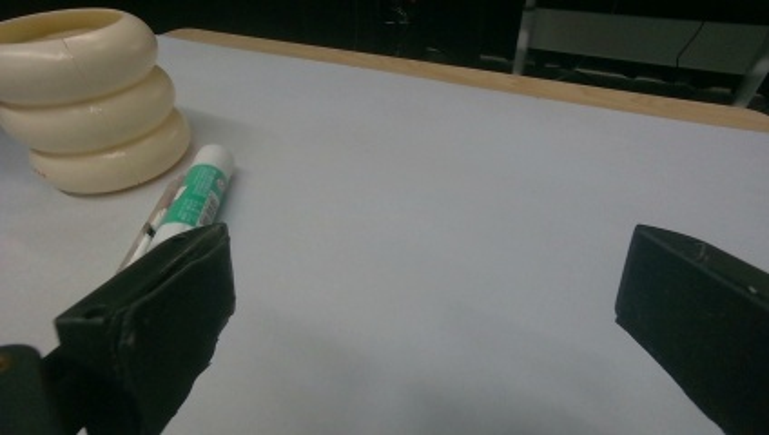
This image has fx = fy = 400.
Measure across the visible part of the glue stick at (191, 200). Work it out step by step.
Physical size ≈ 2.6 cm
Endpoints: (176, 192), (214, 213)
Size in pixels = √((214 - 176)² + (213 - 192)²) = 43 px
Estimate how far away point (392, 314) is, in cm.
19.3
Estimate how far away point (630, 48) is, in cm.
141.6
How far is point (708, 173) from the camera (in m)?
0.268
